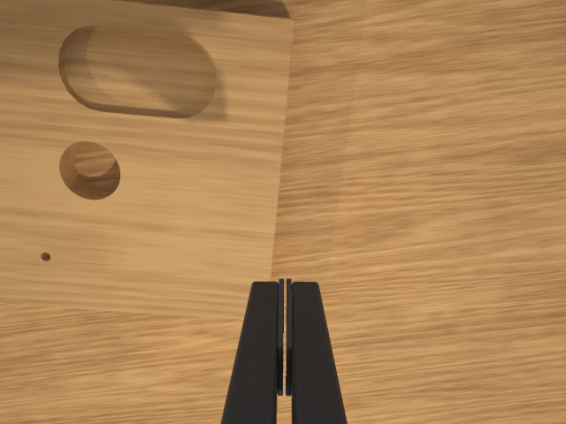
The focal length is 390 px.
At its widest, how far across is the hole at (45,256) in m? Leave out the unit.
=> 0.005
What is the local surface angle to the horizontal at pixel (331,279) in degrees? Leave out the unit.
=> 0
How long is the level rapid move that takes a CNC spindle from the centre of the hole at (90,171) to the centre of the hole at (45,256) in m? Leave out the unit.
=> 0.050
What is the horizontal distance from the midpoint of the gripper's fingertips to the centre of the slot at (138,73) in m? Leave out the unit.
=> 0.083
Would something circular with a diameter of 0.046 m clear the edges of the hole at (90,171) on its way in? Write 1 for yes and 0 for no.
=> 0
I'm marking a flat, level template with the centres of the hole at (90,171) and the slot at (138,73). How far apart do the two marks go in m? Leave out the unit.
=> 0.049
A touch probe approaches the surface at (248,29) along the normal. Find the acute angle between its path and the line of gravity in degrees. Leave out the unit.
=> 0
